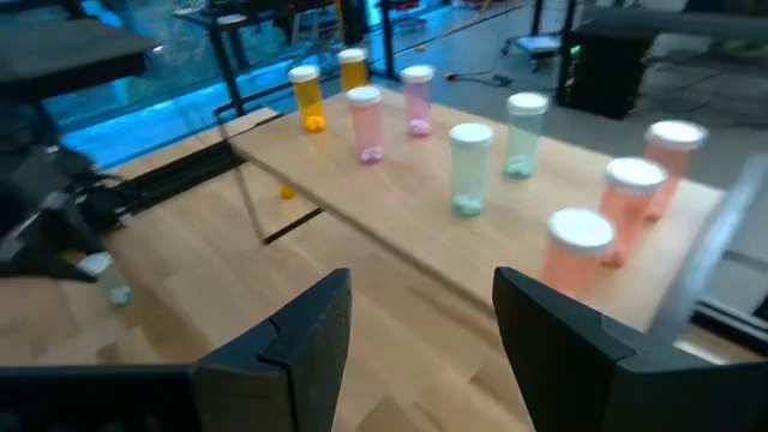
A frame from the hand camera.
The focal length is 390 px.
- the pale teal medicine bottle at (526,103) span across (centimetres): 2.3
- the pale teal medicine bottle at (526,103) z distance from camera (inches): 11.0
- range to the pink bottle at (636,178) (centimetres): 19.8
